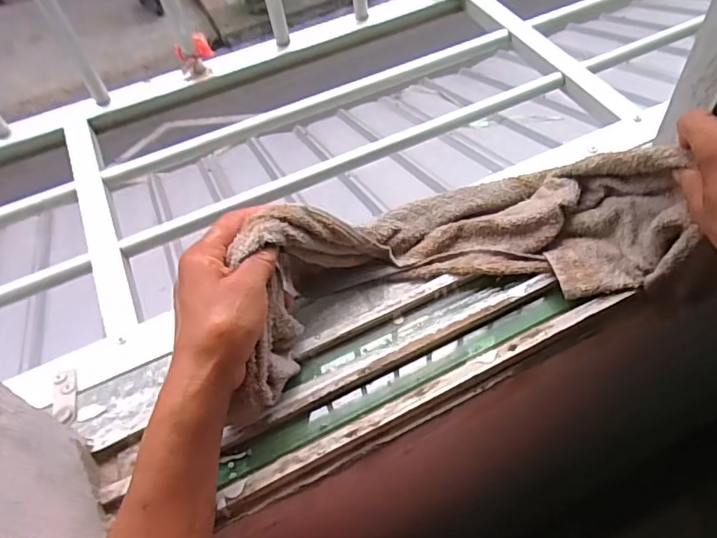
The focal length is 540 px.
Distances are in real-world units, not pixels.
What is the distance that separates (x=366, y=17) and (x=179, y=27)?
24.4cm

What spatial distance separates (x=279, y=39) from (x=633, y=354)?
83.7cm

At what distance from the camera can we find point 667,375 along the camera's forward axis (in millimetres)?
977

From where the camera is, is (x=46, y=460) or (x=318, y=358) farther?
(x=318, y=358)

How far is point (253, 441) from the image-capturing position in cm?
39.6

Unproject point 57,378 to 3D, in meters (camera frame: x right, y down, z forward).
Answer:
(-0.240, 0.088, 0.457)

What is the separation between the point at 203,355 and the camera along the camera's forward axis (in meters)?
0.338

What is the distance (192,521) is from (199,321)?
0.386ft

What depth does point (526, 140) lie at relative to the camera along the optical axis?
195.0 cm

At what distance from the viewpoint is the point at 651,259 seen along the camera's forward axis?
411 millimetres

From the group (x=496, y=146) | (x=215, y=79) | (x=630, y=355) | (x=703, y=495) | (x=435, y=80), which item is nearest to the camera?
(x=215, y=79)

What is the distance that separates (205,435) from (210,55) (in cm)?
52.9

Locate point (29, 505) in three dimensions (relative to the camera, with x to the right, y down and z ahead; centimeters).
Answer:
(-17.1, 12.3, 29.8)

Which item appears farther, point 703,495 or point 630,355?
point 630,355

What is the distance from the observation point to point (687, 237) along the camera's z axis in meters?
0.378

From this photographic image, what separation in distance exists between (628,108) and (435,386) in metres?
0.391

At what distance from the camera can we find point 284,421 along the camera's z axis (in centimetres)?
40.0

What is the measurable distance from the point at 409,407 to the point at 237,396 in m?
0.121

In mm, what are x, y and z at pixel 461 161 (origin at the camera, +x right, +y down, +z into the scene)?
(382, -398, 1992)

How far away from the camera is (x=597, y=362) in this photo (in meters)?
1.041

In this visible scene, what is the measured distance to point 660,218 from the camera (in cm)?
39.5

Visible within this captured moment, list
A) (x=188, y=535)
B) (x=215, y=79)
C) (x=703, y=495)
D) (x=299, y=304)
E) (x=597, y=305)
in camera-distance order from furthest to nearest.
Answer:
1. (x=703, y=495)
2. (x=215, y=79)
3. (x=299, y=304)
4. (x=597, y=305)
5. (x=188, y=535)

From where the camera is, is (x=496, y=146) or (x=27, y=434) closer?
(x=27, y=434)
